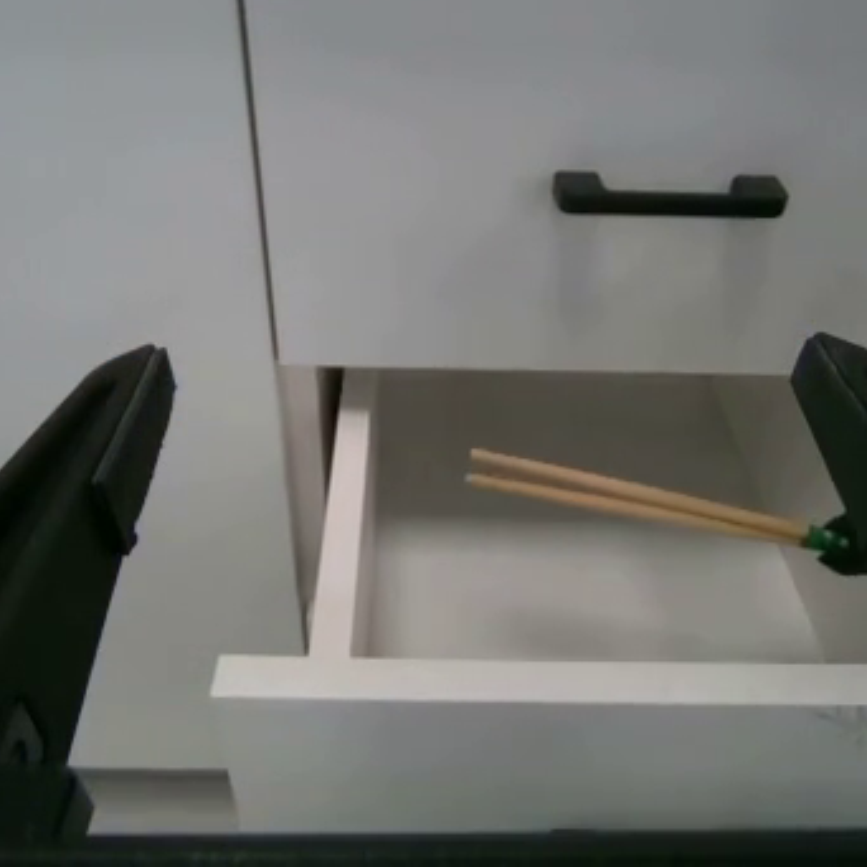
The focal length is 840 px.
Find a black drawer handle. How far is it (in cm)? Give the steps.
Pixel: (754, 199)
Endpoints: (553, 192), (786, 197)
Apparent span = sqrt((786 - 553)^2 + (197 - 192)^2) = 233 px
Physical span ≈ 10.2 cm
Depth = focal length * physical span / apparent span = 840 * 10.2 / 233 = 36.8 cm
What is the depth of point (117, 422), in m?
0.111
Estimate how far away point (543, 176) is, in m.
0.372
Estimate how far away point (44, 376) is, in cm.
43.3
